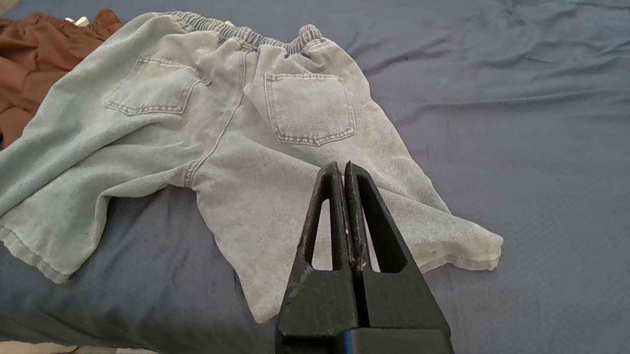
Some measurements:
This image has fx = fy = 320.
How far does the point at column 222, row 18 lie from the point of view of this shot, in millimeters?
It's roughly 667 millimeters from the lens.
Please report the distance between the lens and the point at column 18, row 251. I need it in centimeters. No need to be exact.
It's about 37 centimeters away.
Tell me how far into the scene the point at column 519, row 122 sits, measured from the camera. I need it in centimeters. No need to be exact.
Somewhere near 52 centimeters.
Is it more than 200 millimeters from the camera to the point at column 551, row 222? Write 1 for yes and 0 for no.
1
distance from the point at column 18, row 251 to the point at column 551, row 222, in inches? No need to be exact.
Close to 26 inches.
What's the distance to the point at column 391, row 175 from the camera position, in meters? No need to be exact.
About 0.45 meters from the camera.
